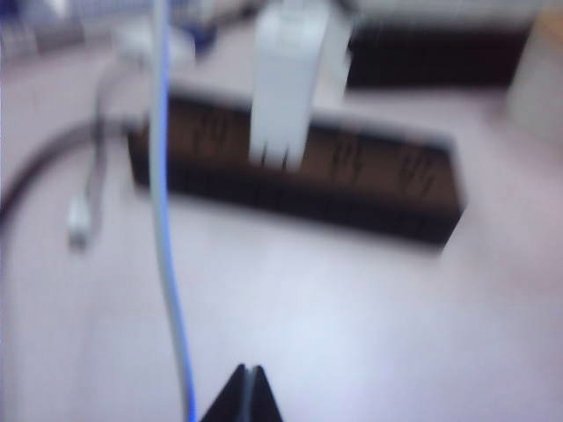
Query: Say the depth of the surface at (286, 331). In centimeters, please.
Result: 19.7 centimeters
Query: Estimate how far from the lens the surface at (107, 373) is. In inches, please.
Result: 6.9 inches
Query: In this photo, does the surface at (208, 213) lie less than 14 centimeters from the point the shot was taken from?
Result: Nope
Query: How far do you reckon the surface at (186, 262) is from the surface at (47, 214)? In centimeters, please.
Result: 8.8 centimeters
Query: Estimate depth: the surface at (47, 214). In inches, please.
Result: 9.1 inches
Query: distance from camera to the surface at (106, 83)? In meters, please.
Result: 0.328 meters
